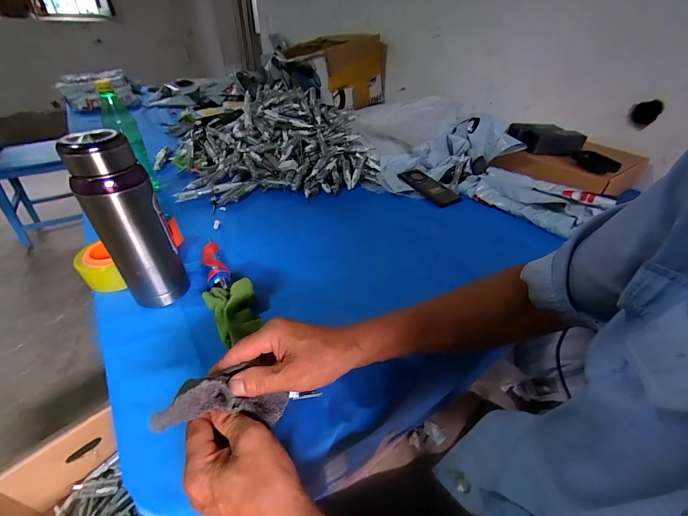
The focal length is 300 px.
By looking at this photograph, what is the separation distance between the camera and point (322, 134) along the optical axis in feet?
2.75

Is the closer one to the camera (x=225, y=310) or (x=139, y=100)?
(x=225, y=310)

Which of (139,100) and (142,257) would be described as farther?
(139,100)

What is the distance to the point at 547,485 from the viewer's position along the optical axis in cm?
27.9

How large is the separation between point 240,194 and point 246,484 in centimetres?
61.9

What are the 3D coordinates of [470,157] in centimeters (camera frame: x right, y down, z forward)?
(33.7, -26.9, 81.0)

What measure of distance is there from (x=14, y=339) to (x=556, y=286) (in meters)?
1.65

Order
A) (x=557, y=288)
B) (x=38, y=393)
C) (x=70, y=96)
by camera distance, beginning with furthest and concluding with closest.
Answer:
(x=70, y=96), (x=38, y=393), (x=557, y=288)

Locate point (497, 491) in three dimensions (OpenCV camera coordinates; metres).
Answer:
(0.152, 0.230, 0.300)

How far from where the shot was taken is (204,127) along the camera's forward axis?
2.987ft

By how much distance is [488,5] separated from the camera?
3.132 ft

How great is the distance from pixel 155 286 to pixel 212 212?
279 millimetres

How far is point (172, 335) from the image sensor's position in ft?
1.36

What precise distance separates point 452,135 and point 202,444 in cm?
87.7

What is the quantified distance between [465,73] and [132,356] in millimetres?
1392

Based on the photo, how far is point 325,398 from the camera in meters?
0.33

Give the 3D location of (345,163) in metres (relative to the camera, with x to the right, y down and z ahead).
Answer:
(0.004, -0.252, 0.814)

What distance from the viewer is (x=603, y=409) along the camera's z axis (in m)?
0.25

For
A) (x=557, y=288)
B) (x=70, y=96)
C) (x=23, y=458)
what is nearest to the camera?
(x=557, y=288)

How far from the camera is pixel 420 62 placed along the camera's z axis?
113.2 cm

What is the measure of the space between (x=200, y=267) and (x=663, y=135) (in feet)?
3.65

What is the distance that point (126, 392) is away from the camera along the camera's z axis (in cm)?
35.4
